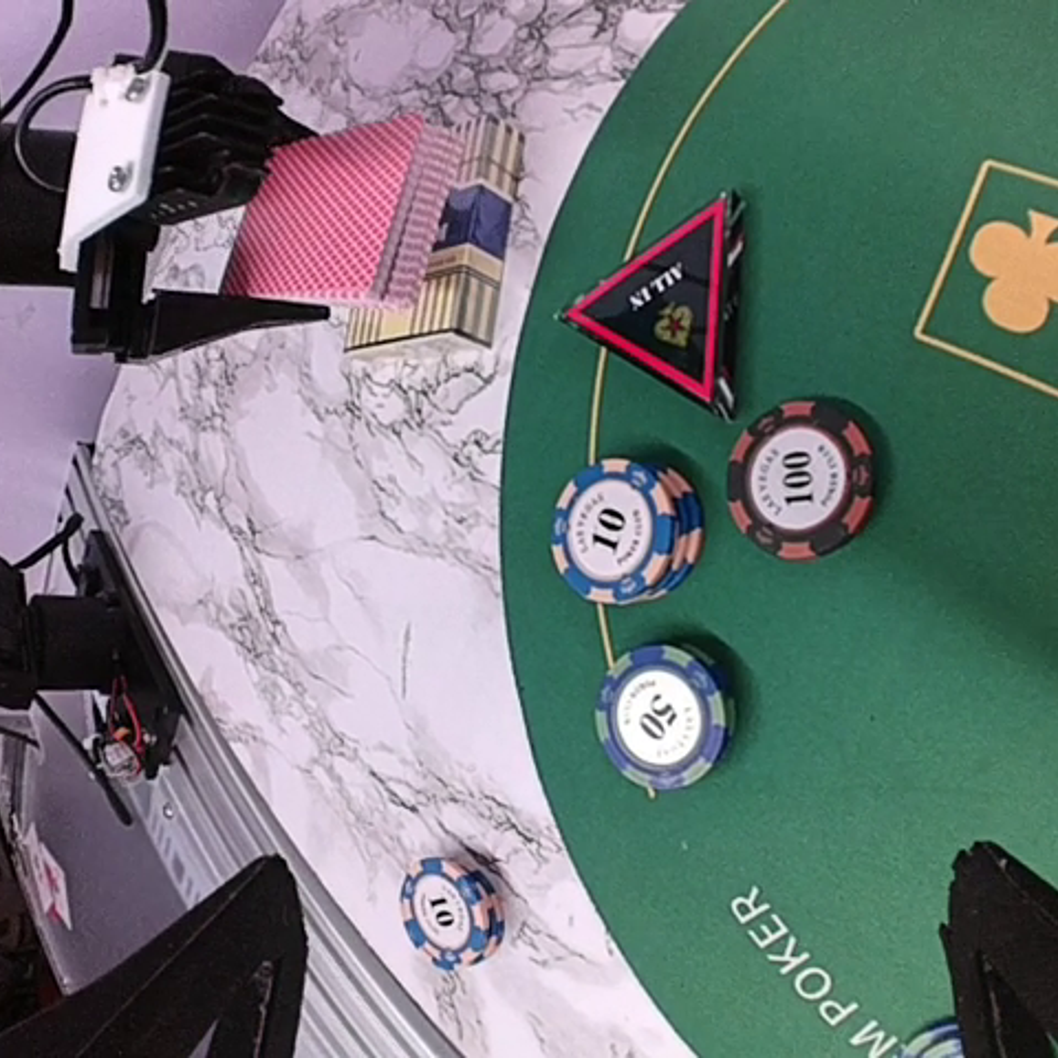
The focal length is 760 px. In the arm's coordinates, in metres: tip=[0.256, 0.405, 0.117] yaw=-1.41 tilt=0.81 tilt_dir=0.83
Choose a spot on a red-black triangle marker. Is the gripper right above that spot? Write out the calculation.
Red-black triangle marker: at (666, 309)
Where the gripper would land: (850, 777)
Offset right in the image: about -0.043 m
Offset up in the image: about 0.129 m
Image right, in the arm's axes = (cos(yaw), sin(yaw)) = (cos(-1.41), sin(-1.41)) = (0.160, -0.987)
Image up, in the arm's axes = (-sin(yaw), cos(yaw)) = (0.987, 0.160)
Move = offset right * image right + offset up * image up = -0.043 * (0.160, -0.987) + 0.129 * (0.987, 0.160) = (0.120, 0.063) m
Target = tip + move = (0.256, 0.405) + (0.120, 0.063) = (0.376, 0.468) m
Length of the move = sqrt(0.120^2 + 0.063^2) = 0.136 m
Lined up (within 0.02 m)? 0.136 >= 0.02, so no
